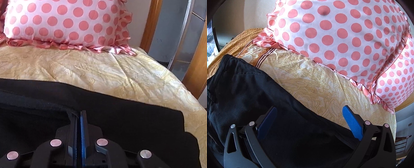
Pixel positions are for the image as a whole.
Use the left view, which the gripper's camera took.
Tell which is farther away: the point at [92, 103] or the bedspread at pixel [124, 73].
the bedspread at pixel [124, 73]
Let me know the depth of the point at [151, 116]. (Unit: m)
0.21 m
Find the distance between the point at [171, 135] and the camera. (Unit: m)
0.18 m
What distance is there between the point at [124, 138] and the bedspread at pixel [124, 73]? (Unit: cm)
19 cm
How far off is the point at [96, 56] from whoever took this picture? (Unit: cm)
37 cm
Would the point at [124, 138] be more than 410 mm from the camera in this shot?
no
